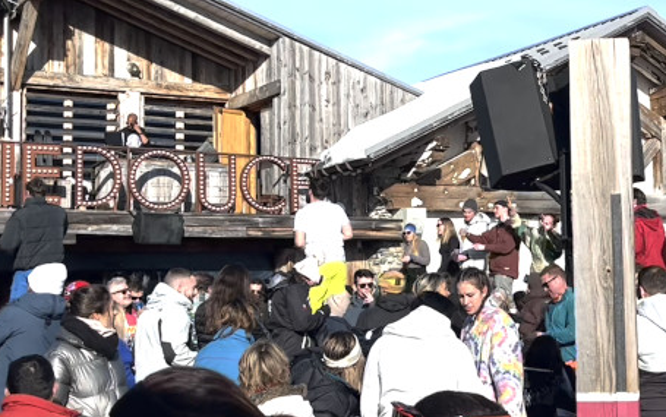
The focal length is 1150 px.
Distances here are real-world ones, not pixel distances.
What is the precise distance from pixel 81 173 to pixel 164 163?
1.17m

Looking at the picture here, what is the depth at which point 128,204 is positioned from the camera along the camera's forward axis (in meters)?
15.3

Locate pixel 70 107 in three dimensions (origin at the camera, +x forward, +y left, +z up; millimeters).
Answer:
(17509, 3899, 1510)

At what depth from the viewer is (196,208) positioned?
51.6ft

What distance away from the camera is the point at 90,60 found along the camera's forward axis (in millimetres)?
17545

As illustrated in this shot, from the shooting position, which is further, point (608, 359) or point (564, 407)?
point (564, 407)

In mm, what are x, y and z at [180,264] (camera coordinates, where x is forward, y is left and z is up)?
(16556, 2154, -790)

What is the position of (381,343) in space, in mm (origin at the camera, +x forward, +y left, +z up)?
(6457, -272, -757)

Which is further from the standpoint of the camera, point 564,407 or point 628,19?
point 628,19

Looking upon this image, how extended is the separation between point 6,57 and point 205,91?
303 cm

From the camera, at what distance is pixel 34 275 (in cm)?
818

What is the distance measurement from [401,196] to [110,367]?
1003cm

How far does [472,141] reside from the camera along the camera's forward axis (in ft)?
54.6

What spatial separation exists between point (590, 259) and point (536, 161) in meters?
0.93

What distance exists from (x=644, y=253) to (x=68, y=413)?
25.0 feet

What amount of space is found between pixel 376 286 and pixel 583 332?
9.94 m

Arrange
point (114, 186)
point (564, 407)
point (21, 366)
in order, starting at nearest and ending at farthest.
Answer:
1. point (21, 366)
2. point (564, 407)
3. point (114, 186)

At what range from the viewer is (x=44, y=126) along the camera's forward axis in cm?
1733

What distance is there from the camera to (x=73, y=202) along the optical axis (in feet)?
51.6

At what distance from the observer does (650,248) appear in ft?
36.6

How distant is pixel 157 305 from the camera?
27.1 feet

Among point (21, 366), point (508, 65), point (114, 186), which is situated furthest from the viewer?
point (114, 186)

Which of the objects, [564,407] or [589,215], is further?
[564,407]
